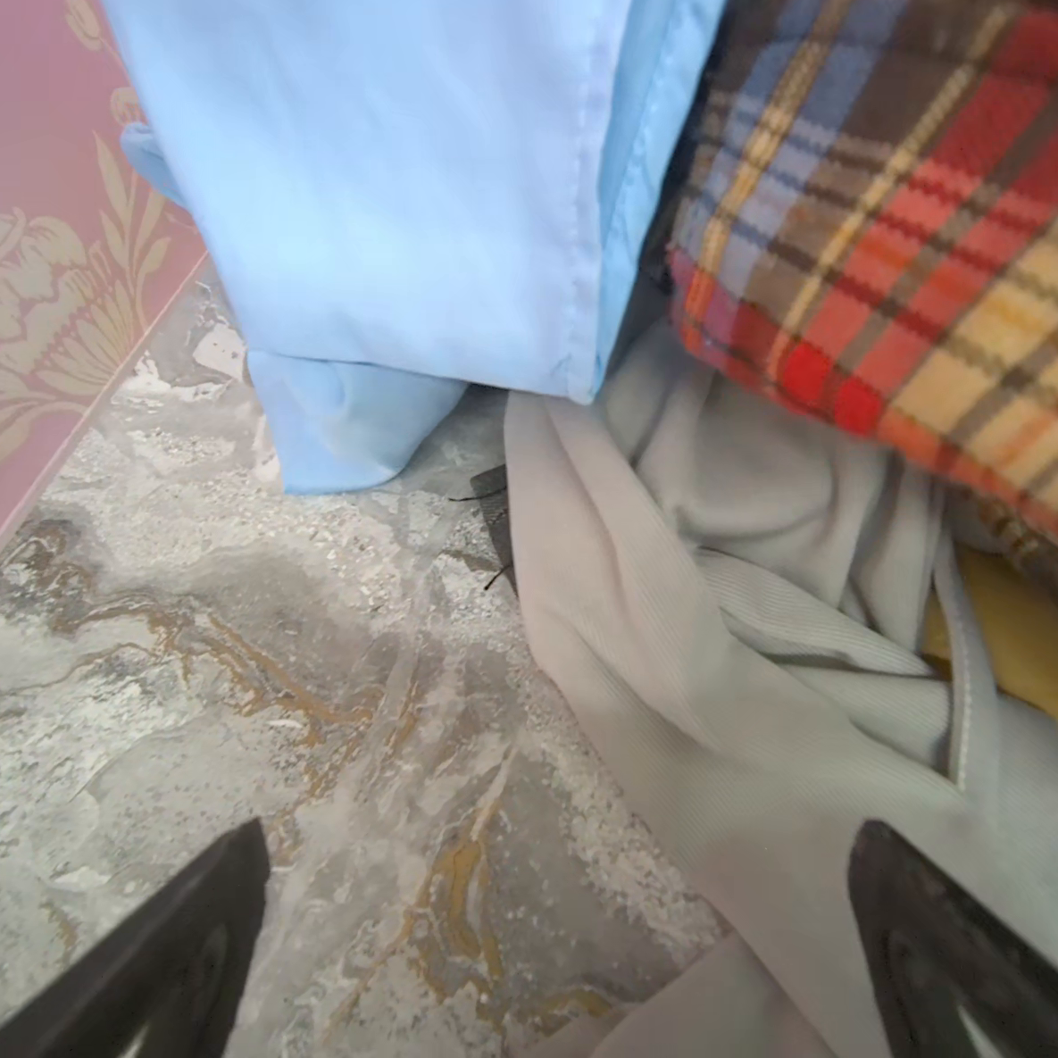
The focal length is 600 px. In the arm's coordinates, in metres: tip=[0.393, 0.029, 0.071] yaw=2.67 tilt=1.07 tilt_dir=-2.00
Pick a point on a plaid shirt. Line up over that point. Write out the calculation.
Plaid shirt: pixel (1042, 241)
Spot straight below the gripper: (571, 892)
Offset right in the image ≈ 0.055 m
Offset up in the image ≈ 0.044 m
Image right, in the arm's axes = (cos(yaw), sin(yaw)) = (cos(2.67), sin(2.67)) = (-0.891, 0.454)
Image up, in the arm's axes = (-sin(yaw), cos(yaw)) = (-0.454, -0.891)
Move = offset right × image right + offset up × image up = 0.055 × (-0.891, 0.454) + 0.044 × (-0.454, -0.891) = (-0.069, -0.014) m
Target = tip + move = (0.393, 0.029) + (-0.069, -0.014) = (0.324, 0.015) m
Distance to move = √((-0.069)² + (-0.014)²) = 0.070 m
Lined up already (within 0.02 m)? 0.070 ≥ 0.02, so no
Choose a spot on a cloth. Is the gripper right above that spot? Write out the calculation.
Cloth: pixel (733, 546)
Spot straight below the gripper: (571, 892)
Offset right in the image ≈ 0.043 m
Offset up in the image ≈ 0.063 m
Image right, in the arm's axes = (cos(yaw), sin(yaw)) = (cos(2.67), sin(2.67)) = (-0.891, 0.454)
Image up, in the arm's axes = (-sin(yaw), cos(yaw)) = (-0.454, -0.891)
Move = offset right × image right + offset up × image up = 0.043 × (-0.891, 0.454) + 0.063 × (-0.454, -0.891) = (-0.067, -0.037) m
Target = tip + move = (0.393, 0.029) + (-0.067, -0.037) = (0.326, -0.008) m
Distance to move = √((-0.067)² + (-0.037)²) = 0.077 m
Lined up (within 0.02 m)? 0.077 ≥ 0.02, so no
